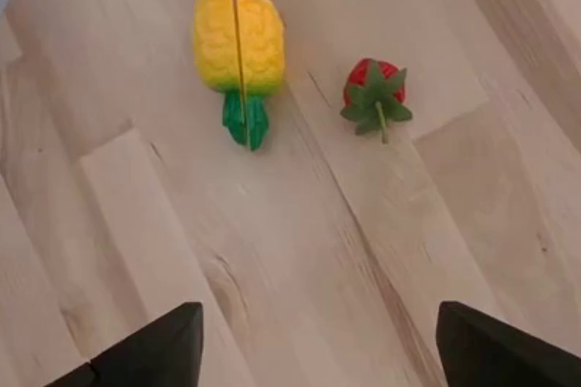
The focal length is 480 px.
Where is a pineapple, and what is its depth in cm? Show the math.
Pixel: (226, 66)
Endpoints: (237, 4), (243, 143)
Size in the image = √((243 − 237)² + (143 − 4)²) = 139 px
Real size ≈ 6.8 cm
Depth = focal length × real size ÷ size in the image = 480 × 6.8 ÷ 139 = 23.5 cm
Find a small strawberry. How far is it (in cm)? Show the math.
Pixel: (376, 90)
Endpoints: (368, 133), (391, 64)
Size in the image = √((391 − 368)² + (133 − 64)²) = 73 px
Real size ≈ 3.6 cm
Depth = focal length × real size ÷ size in the image = 480 × 3.6 ÷ 73 = 23.7 cm
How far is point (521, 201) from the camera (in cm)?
25.3
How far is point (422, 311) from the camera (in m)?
0.258
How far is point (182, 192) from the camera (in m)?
0.280
